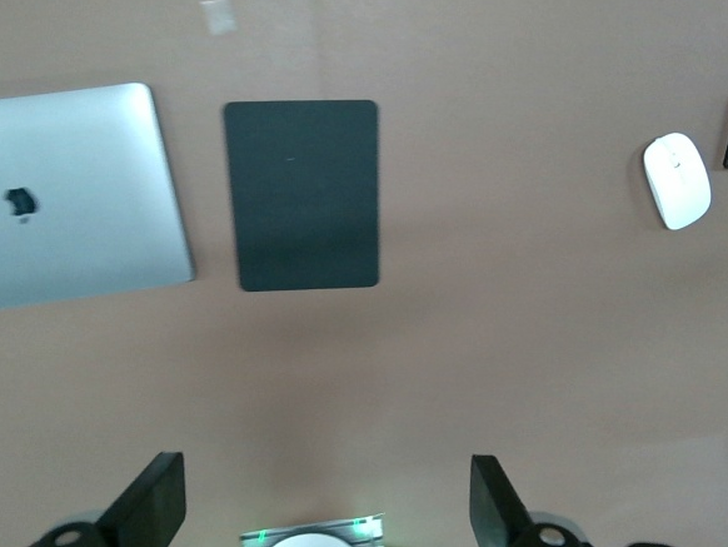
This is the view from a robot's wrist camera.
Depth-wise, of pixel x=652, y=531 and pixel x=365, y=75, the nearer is pixel x=365, y=75.
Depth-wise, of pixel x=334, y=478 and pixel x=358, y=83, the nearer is pixel x=358, y=83.
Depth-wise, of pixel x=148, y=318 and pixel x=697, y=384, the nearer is pixel x=148, y=318.
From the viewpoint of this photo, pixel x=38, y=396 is 58.0 cm away.
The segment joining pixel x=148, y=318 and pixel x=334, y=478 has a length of 32.5 cm.
